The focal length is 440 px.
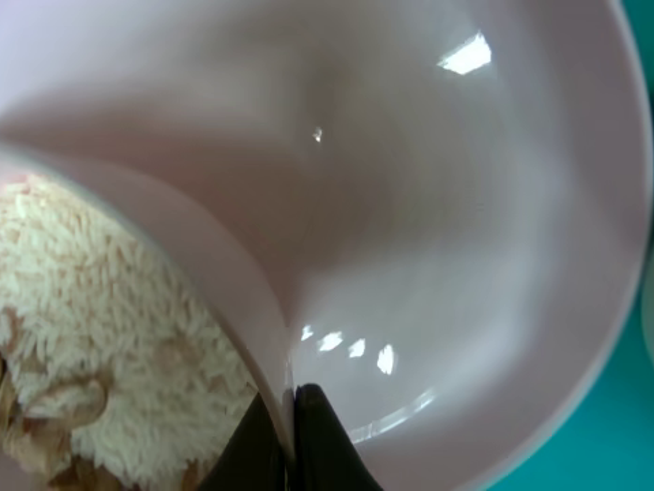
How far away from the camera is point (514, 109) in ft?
0.32

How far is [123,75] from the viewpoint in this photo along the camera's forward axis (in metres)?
0.11

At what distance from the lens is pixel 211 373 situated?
0.12 m

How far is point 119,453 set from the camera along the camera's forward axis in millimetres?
122

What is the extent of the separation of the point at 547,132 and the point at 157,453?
5.05 inches

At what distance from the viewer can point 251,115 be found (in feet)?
0.35

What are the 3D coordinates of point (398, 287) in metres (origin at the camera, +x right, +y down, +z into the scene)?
(0.019, 0.011, 0.118)

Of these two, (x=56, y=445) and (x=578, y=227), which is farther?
(x=56, y=445)

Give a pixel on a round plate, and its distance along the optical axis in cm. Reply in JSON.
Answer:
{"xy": [440, 205], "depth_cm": 10.9}

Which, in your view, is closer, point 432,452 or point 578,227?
point 578,227

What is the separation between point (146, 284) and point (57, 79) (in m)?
0.06

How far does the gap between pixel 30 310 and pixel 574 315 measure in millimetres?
135

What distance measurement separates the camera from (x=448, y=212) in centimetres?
10.9

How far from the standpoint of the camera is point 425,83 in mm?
100

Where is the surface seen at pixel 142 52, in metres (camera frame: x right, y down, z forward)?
(-0.045, -0.047, 0.104)

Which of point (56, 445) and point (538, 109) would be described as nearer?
point (538, 109)

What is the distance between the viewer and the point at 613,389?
0.13 metres

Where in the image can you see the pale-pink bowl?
(165, 240)

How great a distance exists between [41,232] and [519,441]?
0.13 metres
